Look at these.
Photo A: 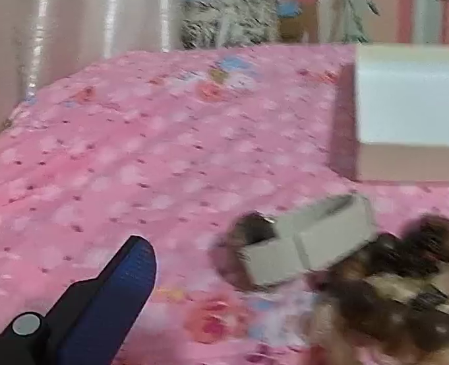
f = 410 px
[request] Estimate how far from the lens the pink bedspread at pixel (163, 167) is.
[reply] 12.8 in.
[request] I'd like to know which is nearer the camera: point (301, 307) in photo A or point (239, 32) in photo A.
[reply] Should be point (301, 307) in photo A.
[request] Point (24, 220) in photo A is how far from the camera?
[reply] Close to 10.9 in.
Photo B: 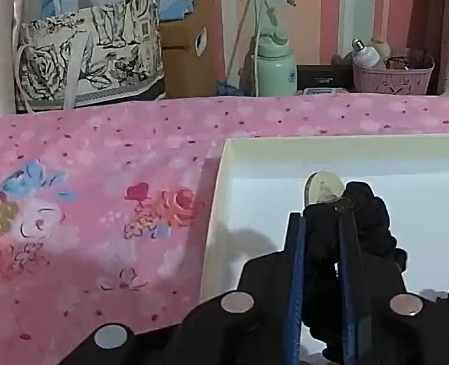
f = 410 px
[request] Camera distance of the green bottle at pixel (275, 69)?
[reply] Roughly 36.1 in from the viewpoint.
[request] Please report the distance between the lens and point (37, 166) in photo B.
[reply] Looks like 11.3 in.
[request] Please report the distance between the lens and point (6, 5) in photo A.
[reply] 15.7 in.
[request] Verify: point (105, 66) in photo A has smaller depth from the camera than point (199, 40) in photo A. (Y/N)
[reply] Y
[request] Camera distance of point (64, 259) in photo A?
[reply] Depth: 9.7 in.
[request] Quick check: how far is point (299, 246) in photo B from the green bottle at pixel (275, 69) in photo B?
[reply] Approximately 34.3 in.
